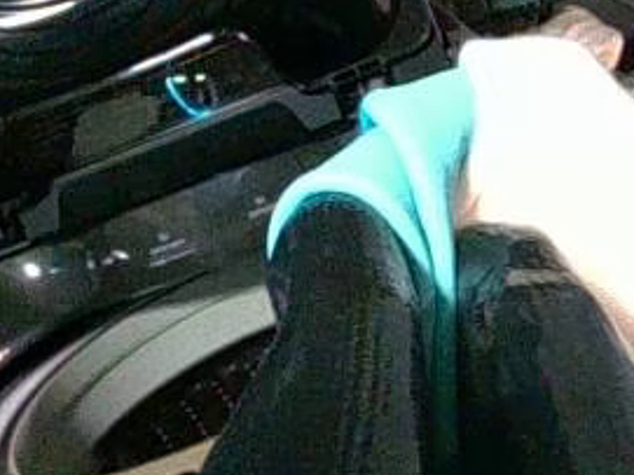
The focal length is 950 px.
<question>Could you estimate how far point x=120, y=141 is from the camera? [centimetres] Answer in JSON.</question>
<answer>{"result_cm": 82.7}</answer>
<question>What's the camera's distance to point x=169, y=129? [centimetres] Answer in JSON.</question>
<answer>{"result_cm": 82.2}</answer>
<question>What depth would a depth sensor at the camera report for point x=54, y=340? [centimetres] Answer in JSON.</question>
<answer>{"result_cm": 89.6}</answer>
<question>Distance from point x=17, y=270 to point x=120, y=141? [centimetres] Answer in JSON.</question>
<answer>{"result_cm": 16.2}</answer>
